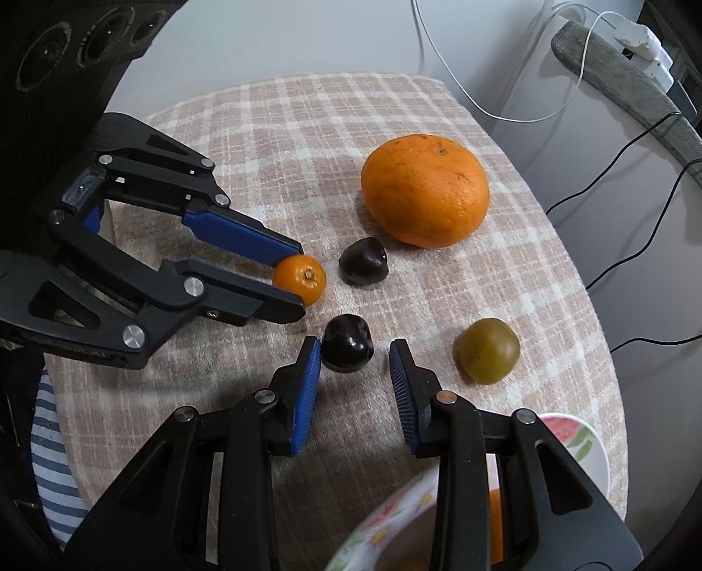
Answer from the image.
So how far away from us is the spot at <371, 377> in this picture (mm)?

126 mm

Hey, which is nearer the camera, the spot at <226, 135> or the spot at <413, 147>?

the spot at <413, 147>

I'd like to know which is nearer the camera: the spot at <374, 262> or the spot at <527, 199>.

the spot at <374, 262>

